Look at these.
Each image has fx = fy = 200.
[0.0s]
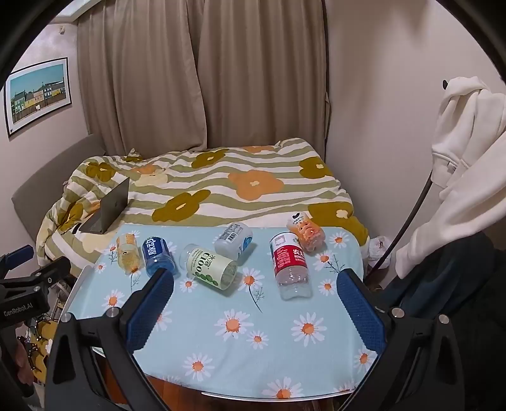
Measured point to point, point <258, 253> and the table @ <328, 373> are 30 centimeters apart.
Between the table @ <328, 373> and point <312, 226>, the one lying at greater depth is point <312, 226>.
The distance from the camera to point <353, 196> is 108 centimeters.
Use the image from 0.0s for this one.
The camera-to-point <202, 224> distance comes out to 78 centimeters.
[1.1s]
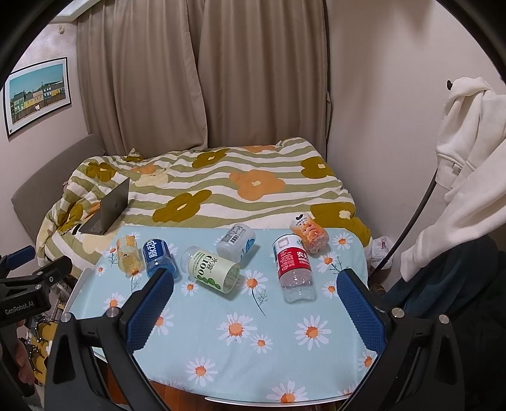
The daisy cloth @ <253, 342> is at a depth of 28 centimeters.
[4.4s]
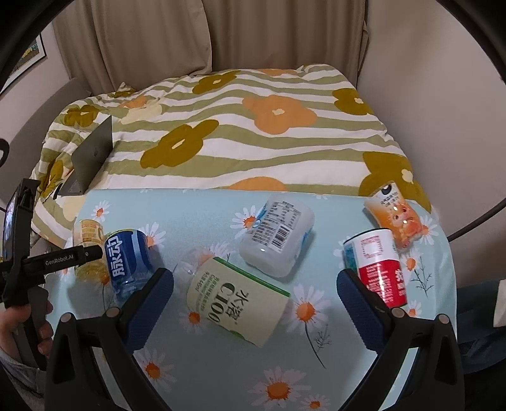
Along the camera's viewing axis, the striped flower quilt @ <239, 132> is 60 centimeters out.
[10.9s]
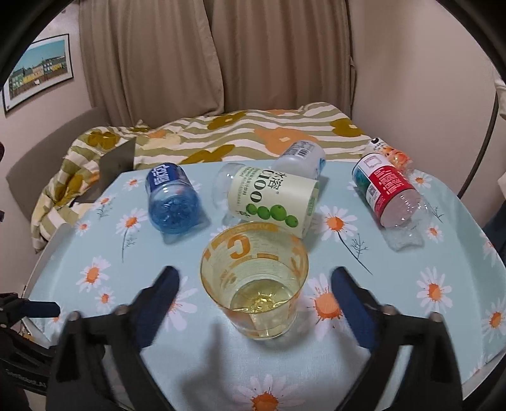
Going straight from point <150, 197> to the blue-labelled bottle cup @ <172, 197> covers 3 centimeters.
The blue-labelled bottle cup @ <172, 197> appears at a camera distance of 20 centimeters.
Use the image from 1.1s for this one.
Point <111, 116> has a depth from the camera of 123 centimeters.
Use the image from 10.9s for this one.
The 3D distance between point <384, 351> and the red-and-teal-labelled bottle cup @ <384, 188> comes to 20 centimeters.
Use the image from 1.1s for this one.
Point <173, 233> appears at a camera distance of 50 centimeters.
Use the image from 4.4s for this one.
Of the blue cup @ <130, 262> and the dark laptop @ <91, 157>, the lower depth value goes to the blue cup.
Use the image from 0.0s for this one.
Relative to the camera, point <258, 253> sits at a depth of 44 centimeters.
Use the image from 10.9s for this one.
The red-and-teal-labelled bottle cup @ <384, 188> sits 19 centimeters from the camera.
